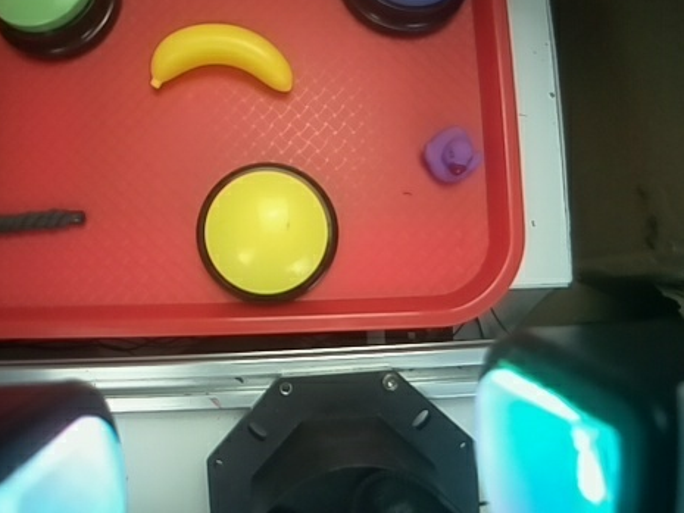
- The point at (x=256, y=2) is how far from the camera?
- Roughly 11.9 inches.
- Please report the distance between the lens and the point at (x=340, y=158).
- Roughly 12.0 inches.
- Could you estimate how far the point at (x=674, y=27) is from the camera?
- Roughly 9.6 inches.
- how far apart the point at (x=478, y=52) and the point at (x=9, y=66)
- Roughly 12.1 inches.
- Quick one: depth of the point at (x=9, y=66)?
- Roughly 11.2 inches.
